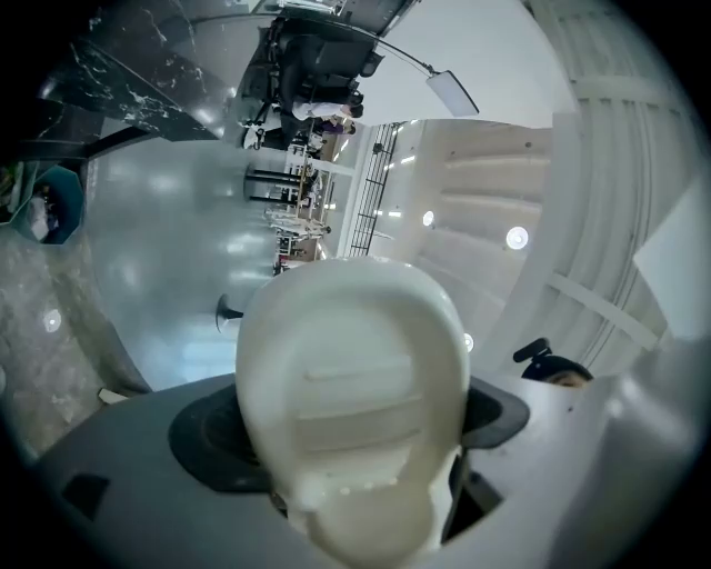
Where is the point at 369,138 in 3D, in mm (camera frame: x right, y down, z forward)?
(404, -5349, 4878)

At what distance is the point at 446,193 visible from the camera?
6.251m

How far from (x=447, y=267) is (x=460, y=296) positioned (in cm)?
129.5

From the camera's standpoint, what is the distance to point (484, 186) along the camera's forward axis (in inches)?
183.81

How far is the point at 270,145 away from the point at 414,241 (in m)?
6.889

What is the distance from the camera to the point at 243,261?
2420 millimetres

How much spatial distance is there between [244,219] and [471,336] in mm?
6857

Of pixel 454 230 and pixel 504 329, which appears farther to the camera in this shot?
pixel 454 230

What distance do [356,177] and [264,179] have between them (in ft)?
15.210

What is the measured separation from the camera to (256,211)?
8.816 ft

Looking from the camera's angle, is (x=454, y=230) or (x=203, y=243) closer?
(x=203, y=243)

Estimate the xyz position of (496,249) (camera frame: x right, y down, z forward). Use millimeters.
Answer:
(4446, -1219, 4482)

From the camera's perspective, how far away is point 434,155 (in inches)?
225.46

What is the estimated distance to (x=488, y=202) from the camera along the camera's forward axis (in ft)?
15.323

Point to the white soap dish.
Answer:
(353,382)

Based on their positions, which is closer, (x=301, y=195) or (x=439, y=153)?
(x=301, y=195)

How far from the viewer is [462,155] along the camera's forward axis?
16.612 feet

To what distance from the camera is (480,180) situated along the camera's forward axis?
4.783 m
